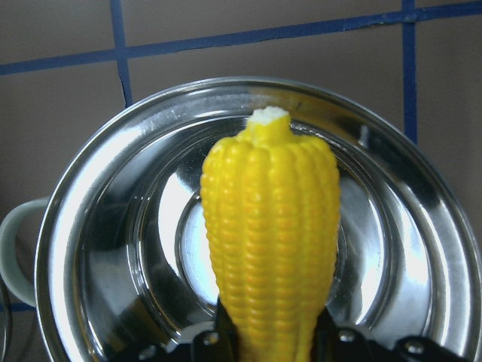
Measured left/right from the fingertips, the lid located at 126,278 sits 9.8cm left.
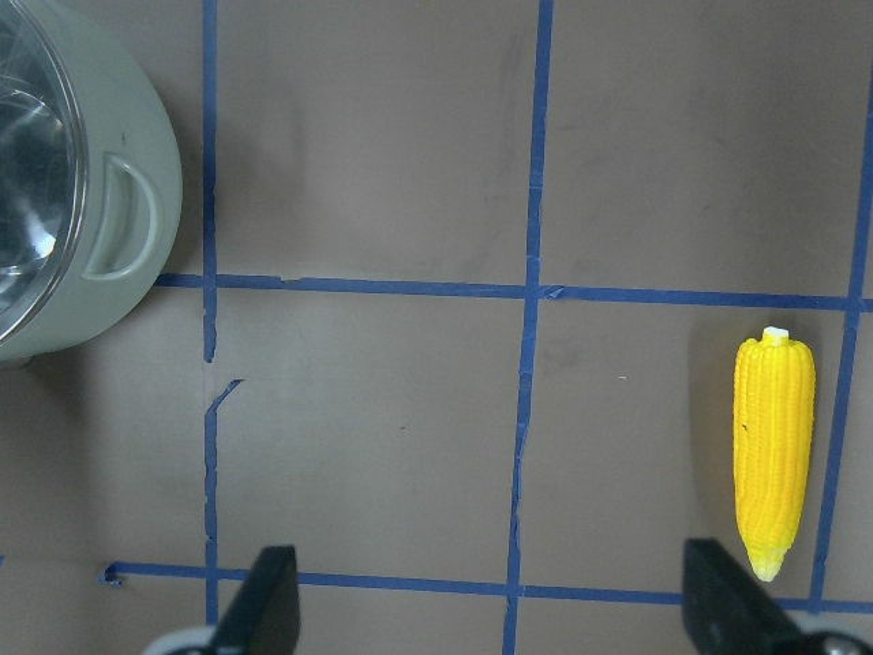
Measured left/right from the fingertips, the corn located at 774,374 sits 21.1cm right.
